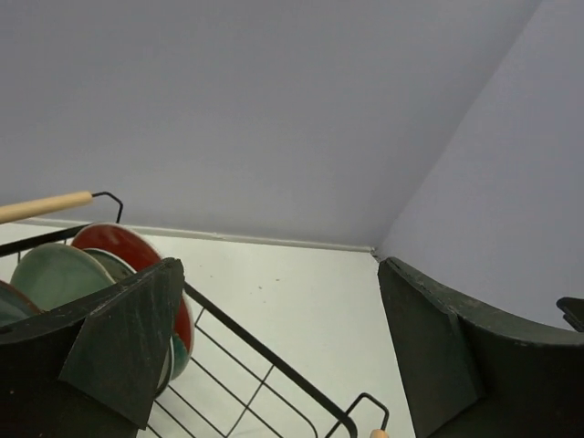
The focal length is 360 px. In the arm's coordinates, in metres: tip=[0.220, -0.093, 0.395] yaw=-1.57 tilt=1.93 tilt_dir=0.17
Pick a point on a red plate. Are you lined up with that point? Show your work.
Red plate: at (112, 237)
Where the gripper would land, going straight down: below the picture
Error right in the picture ≈ -0.137 m
Error up in the picture ≈ 0.221 m
Picture right, in the arm's axes = (cos(yaw), sin(yaw)) = (cos(-1.57), sin(-1.57)) = (0.001, -1.000)
Picture up, in the arm's axes = (-sin(yaw), cos(yaw)) = (1.000, 0.001)
Move = error right × picture right + error up × picture up = -0.137 × (0.001, -1.000) + 0.221 × (1.000, 0.001) = (0.221, 0.137) m
Goal = tip + move = (0.220, -0.093) + (0.221, 0.137) = (0.441, 0.044) m
Distance to move = √(0.221² + 0.137²) = 0.260 m
Lined up (within 0.02 m)? 0.260 ≥ 0.02, so no
